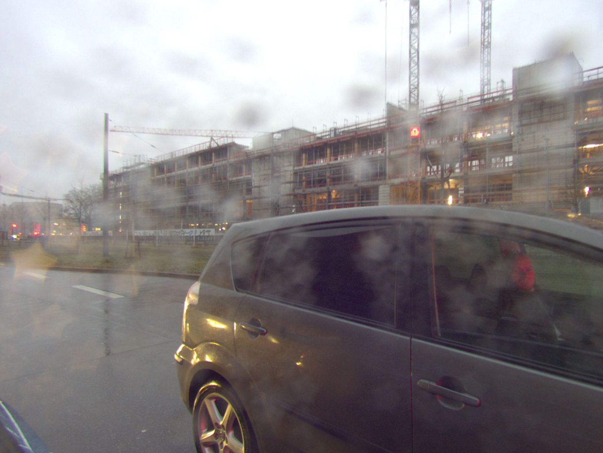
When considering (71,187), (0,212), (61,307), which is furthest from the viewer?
(0,212)

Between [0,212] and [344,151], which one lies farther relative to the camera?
[344,151]

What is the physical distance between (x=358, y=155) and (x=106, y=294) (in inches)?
1966

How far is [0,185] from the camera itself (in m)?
56.6

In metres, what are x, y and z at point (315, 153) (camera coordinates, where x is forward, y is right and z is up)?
(65.59, 2.57, 12.03)

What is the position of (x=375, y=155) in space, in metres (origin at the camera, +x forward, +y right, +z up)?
(54.70, 10.52, 9.80)

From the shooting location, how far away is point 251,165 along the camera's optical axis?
255ft

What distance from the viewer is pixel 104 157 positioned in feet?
91.4

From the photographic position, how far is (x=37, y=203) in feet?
125

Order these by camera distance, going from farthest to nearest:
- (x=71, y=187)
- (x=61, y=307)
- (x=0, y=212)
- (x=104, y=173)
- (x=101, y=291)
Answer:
1. (x=0, y=212)
2. (x=71, y=187)
3. (x=104, y=173)
4. (x=101, y=291)
5. (x=61, y=307)

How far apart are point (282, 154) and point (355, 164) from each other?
1587cm

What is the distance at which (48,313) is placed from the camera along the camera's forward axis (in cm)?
755

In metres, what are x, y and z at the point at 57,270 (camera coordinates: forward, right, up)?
(15.95, -9.59, -1.70)

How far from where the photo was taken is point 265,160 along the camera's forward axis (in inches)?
2800

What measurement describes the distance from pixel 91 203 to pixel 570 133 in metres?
44.4

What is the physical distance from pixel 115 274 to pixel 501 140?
4154 centimetres

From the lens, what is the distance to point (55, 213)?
39.0m

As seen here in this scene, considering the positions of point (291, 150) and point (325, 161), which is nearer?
point (325, 161)

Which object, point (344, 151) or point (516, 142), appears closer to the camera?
point (516, 142)

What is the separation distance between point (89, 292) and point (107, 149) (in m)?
20.9

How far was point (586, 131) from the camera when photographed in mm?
35017

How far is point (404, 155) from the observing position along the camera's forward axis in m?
50.3

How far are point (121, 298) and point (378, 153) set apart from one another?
6001cm
